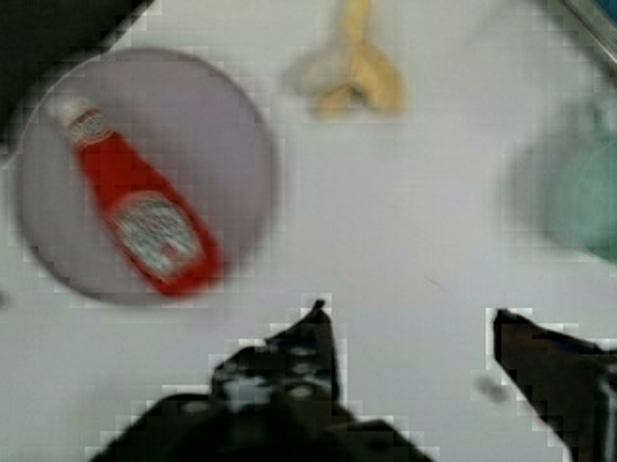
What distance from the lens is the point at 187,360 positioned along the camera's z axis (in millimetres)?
578

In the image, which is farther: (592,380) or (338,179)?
(338,179)

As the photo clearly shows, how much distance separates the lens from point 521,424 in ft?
1.924

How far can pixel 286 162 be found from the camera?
1.892ft

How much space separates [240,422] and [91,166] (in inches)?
18.63

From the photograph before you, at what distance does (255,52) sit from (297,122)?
7.8 centimetres

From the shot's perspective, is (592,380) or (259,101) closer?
(592,380)

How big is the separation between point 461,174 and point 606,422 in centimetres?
47.8

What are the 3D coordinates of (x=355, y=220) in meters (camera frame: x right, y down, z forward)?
(0.046, -0.010, 0.580)

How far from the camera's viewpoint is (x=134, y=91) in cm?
55.8

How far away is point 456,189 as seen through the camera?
583 millimetres

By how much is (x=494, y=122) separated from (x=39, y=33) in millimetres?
1075

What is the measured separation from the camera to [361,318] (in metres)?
0.583

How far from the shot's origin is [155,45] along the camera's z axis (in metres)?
0.566

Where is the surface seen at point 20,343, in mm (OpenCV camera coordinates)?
(-276, 108, 570)

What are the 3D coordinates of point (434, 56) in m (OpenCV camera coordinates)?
(0.123, -0.170, 0.581)

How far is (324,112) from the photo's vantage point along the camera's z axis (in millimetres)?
576

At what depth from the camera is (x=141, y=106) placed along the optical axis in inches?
22.00

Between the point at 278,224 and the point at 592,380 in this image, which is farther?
the point at 278,224

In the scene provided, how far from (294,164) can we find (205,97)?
0.345 ft

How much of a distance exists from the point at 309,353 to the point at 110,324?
48.5 centimetres
